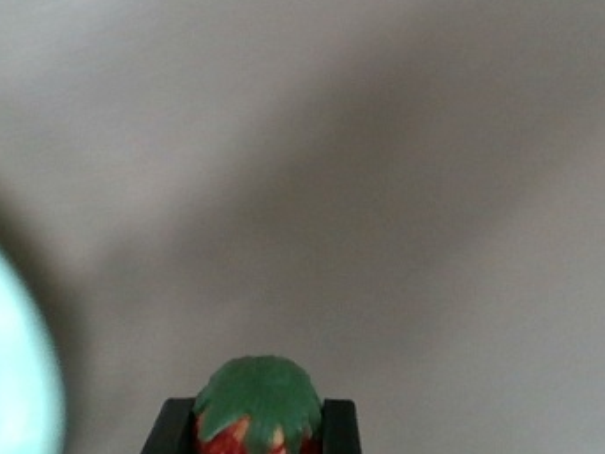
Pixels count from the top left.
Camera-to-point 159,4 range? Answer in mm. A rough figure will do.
210
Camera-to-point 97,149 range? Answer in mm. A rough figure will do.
225
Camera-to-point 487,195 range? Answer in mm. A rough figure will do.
245
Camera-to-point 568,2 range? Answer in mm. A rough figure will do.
222
